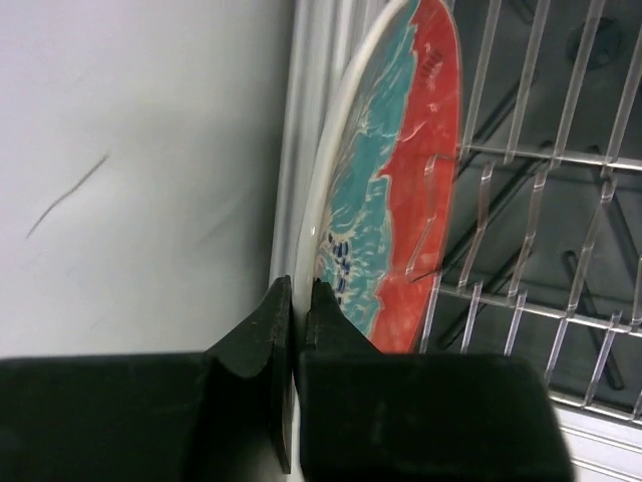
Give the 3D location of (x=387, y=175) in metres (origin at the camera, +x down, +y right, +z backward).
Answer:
(-0.034, 0.033, -0.204)

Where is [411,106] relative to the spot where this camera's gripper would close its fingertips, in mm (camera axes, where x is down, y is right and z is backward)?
(-87, 51, -51)

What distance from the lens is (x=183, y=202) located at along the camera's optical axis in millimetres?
356

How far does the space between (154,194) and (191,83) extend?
0.331 ft

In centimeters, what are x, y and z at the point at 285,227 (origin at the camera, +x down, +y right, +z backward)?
(-1.6, -4.4, -43.8)

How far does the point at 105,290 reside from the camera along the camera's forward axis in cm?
29.6

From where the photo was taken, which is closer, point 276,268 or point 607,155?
point 607,155

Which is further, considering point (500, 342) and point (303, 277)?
point (500, 342)

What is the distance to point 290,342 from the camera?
114mm

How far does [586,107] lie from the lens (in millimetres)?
287

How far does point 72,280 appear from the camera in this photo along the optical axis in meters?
0.268

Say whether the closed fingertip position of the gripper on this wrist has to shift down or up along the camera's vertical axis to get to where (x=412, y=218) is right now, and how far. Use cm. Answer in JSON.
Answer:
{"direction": "up", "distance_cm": 3.3}

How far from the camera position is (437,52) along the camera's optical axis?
0.195 metres

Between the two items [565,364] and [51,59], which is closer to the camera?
[51,59]

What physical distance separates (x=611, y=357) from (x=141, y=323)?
0.380 m

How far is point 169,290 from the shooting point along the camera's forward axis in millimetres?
360

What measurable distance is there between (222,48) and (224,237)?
0.607 feet

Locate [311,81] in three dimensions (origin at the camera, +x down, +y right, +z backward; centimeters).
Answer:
(-16.0, -1.3, -39.4)

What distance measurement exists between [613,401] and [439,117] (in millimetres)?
263

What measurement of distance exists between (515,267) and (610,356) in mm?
96

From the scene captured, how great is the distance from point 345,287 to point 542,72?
0.236 metres

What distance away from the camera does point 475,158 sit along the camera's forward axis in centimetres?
31.4

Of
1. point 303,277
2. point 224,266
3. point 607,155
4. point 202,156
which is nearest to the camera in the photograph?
point 303,277

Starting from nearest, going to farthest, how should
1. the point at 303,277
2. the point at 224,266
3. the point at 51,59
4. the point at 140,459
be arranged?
the point at 140,459, the point at 303,277, the point at 51,59, the point at 224,266

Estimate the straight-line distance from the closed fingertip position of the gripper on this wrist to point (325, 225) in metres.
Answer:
0.027

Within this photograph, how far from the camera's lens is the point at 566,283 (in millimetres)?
306

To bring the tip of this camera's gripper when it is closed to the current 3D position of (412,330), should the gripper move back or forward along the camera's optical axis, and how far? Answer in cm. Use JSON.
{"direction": "forward", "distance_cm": 12.3}
